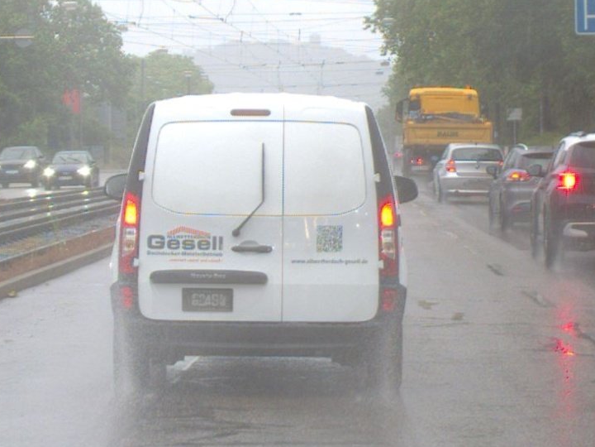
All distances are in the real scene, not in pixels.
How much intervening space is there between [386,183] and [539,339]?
651cm

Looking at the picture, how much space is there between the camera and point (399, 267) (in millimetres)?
15974

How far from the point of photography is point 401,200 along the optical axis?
1598 centimetres

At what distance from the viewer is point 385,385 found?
52.1 ft

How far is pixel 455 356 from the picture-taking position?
17938 millimetres

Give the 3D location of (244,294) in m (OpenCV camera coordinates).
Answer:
(-0.30, 0.39, 15.94)

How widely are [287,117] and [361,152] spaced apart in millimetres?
461

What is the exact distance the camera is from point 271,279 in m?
15.9

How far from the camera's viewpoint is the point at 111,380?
16.0 m

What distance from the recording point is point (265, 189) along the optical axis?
1592cm

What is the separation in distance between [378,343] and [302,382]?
48 centimetres

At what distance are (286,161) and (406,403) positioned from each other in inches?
59.2

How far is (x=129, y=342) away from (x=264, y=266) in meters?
0.88

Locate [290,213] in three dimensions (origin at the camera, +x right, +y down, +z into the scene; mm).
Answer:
(-41, -59, 15888)

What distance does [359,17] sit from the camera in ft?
52.1

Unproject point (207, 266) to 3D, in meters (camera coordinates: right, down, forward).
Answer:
(-0.51, 0.24, 15.95)

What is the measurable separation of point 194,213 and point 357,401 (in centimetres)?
139

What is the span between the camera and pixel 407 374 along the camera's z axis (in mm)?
15294
